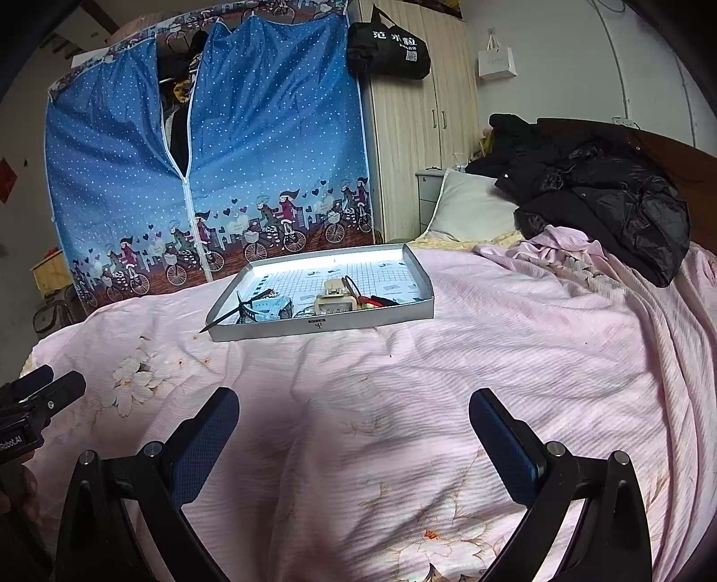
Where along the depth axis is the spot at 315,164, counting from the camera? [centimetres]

99.8 cm

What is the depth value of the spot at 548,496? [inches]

1.7 in

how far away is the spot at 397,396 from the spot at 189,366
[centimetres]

29.0 cm

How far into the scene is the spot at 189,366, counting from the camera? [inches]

13.4 in

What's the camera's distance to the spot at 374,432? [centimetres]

23.5 cm

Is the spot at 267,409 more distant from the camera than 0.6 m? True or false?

false

